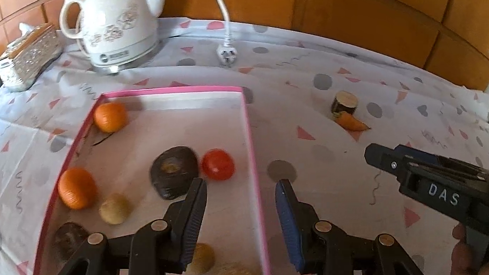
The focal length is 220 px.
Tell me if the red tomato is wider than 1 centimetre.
yes
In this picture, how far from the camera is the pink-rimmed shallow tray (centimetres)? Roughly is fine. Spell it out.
twenty-six centimetres
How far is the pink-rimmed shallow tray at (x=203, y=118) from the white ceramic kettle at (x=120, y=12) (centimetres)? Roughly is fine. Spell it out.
twenty-three centimetres
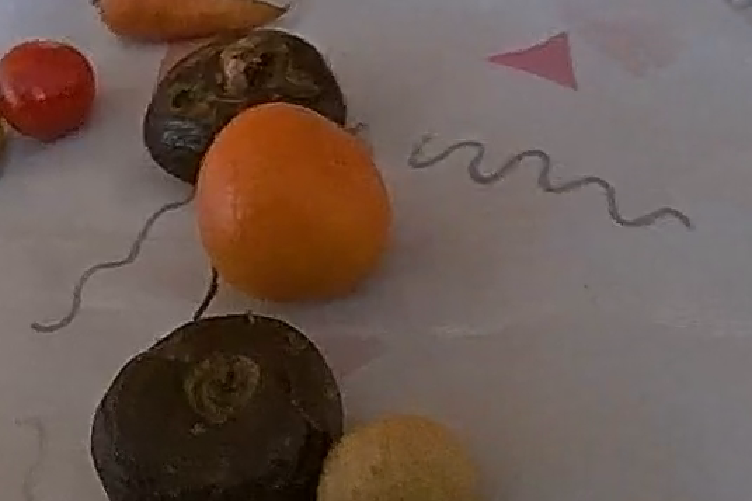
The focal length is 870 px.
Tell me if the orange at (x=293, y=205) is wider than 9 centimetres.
no
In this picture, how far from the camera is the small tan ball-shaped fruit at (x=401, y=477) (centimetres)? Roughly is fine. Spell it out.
thirteen centimetres
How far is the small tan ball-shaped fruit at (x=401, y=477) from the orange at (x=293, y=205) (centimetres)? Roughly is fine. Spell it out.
six centimetres
